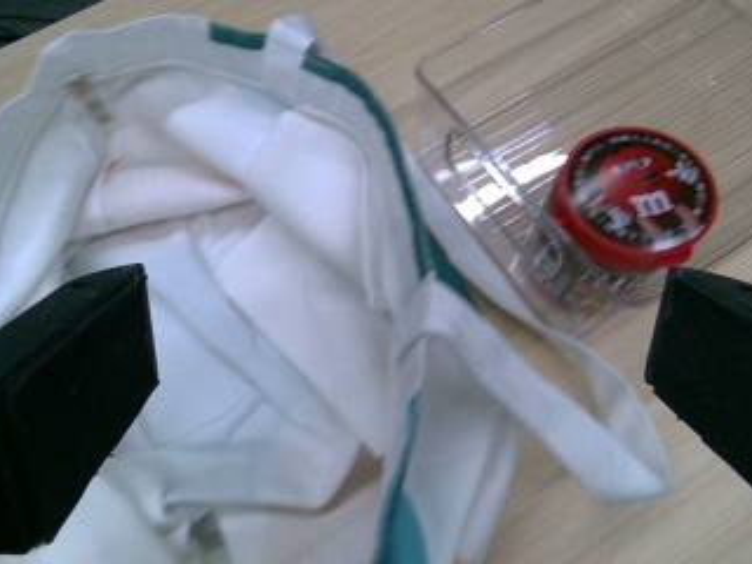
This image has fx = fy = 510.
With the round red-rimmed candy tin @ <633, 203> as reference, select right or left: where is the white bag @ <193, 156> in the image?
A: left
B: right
A: left
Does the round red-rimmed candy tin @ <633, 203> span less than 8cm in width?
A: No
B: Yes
B: Yes
